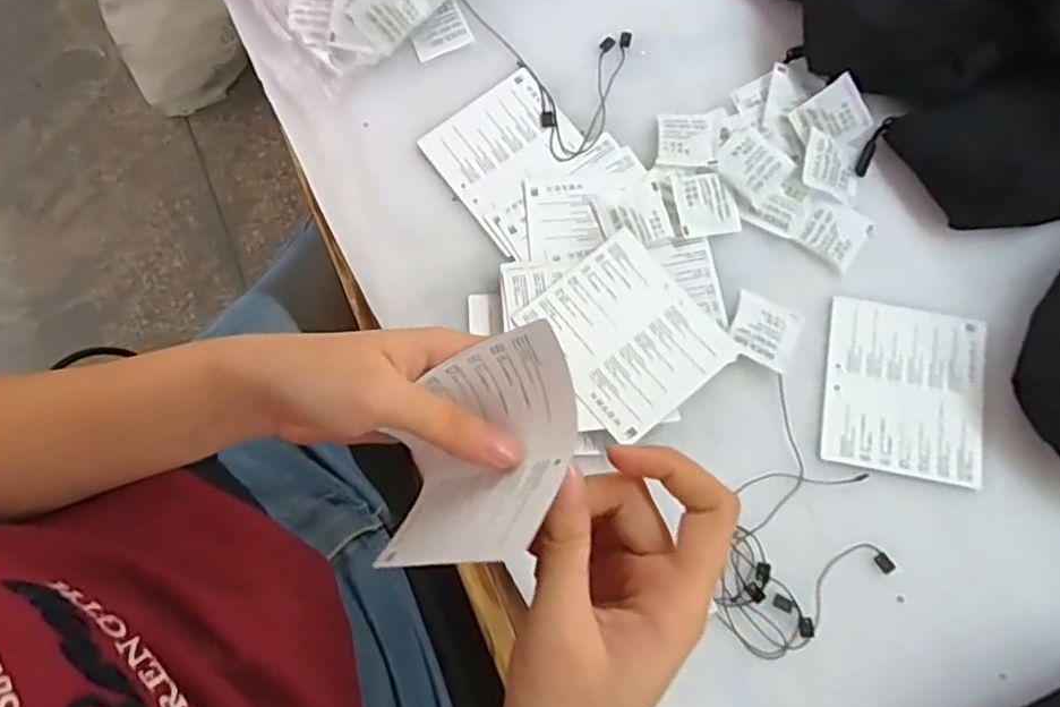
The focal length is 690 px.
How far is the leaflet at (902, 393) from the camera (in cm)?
40.4
